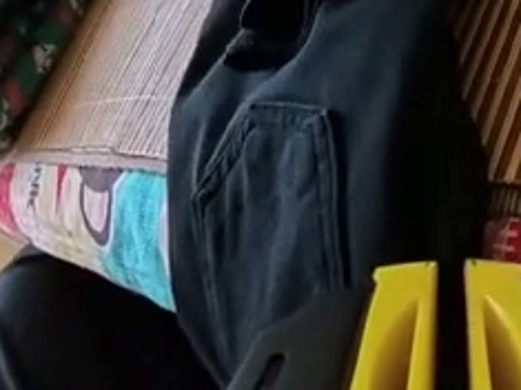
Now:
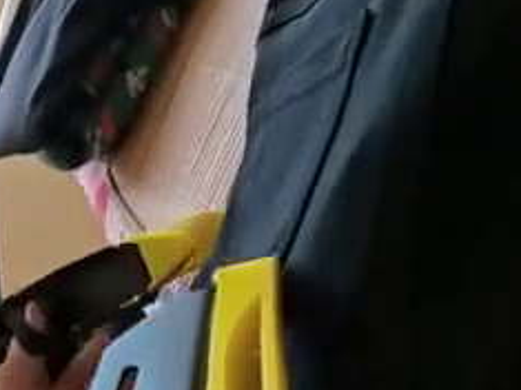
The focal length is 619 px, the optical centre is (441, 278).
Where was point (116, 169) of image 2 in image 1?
[12, 157]
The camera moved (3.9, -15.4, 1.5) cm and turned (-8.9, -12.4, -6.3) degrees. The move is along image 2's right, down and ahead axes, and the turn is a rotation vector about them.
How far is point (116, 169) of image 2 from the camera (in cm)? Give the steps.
In image 1: (12, 157)
Lens distortion: too large to triangulate
Depth ≈ 62.3 cm
